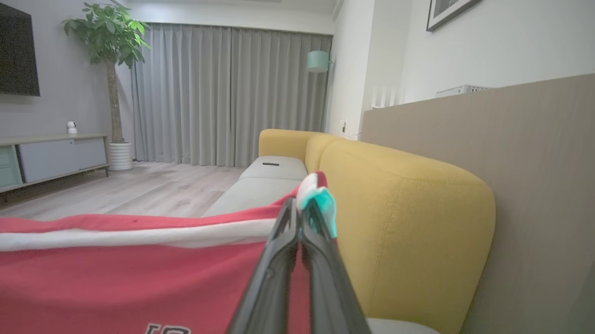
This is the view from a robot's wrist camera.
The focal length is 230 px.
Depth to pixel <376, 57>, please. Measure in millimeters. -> 1670
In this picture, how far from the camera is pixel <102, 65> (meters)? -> 2.822
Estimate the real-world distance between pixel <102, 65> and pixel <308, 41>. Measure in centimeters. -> 279.5
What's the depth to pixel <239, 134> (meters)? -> 3.695
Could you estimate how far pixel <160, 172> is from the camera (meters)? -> 3.069
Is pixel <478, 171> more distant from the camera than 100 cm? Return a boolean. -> False
